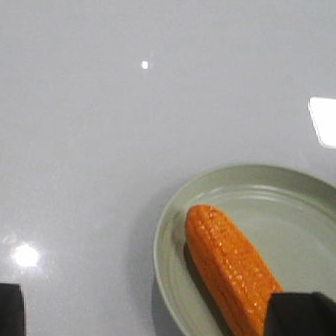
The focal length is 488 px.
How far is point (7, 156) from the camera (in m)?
0.41
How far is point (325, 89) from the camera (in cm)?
53.9
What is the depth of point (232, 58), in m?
0.55
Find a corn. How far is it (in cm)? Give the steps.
Location: (228, 269)
Opposite edges: (207, 304), (270, 269)
Apparent size = sqrt((270 - 207)^2 + (304 - 269)^2) = 72 px
True size ≈ 5.2 cm
Depth = focal length * true size / apparent size = 488 * 5.2 / 72 = 35.2 cm
